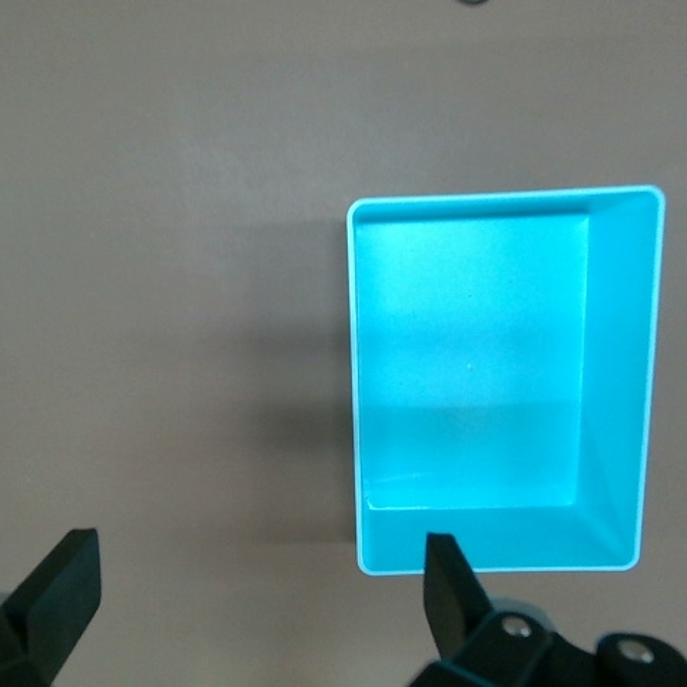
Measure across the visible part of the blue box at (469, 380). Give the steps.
True span ≈ 25.6 cm
Opposite edges: (352, 383), (651, 377)
Apparent span = √((651 − 352)² + (383 − 377)²) = 299 px
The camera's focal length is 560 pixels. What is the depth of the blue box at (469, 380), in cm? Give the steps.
Depth = focal length × true span / apparent span = 560 × 25.6 / 299 = 47.9 cm
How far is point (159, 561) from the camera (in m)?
0.599
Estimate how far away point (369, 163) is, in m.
0.516
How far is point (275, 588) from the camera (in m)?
0.599
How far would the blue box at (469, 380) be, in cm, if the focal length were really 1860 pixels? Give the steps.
Depth = focal length × true span / apparent span = 1860 × 25.6 / 299 = 159.3 cm
